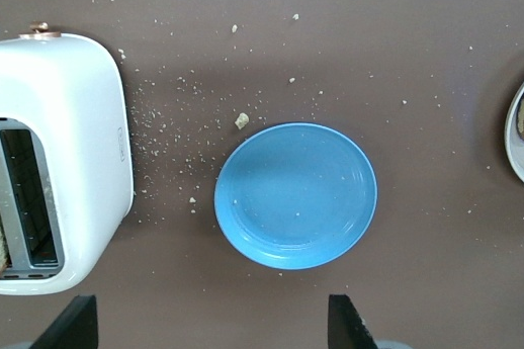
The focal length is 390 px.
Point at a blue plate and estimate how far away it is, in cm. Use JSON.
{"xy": [297, 186], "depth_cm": 48.9}
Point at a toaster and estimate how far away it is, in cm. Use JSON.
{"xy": [36, 97], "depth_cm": 29.5}
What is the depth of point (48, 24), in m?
0.425
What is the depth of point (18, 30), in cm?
42.7
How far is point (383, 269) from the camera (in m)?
0.540
